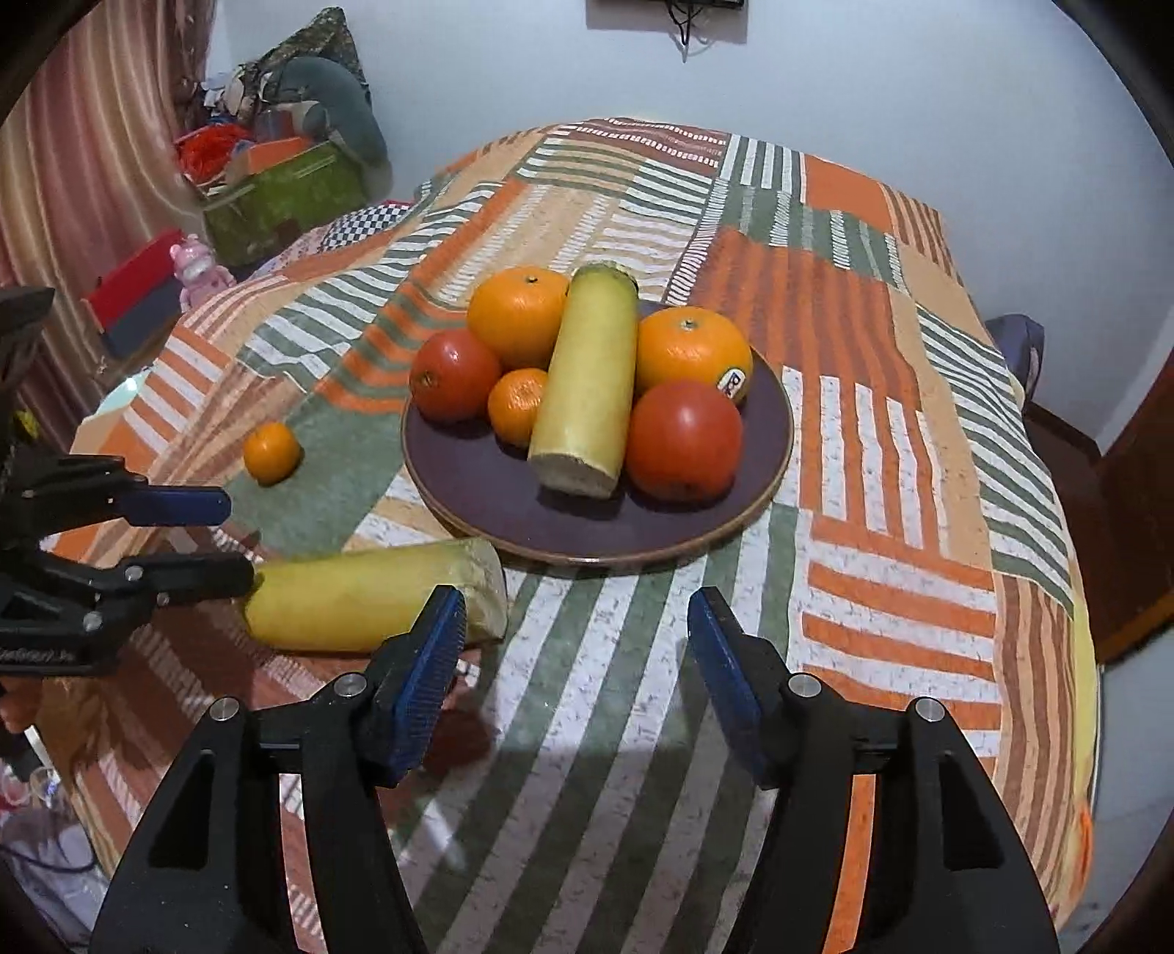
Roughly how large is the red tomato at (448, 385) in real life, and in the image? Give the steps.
Physical size: about 4.6 cm
Edges: (433, 421), (472, 334)
Size in the image = sqrt((472 - 433)^2 + (421 - 334)^2) = 95 px
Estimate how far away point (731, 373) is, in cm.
19.1
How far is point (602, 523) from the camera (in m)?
0.183
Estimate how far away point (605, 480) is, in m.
0.165
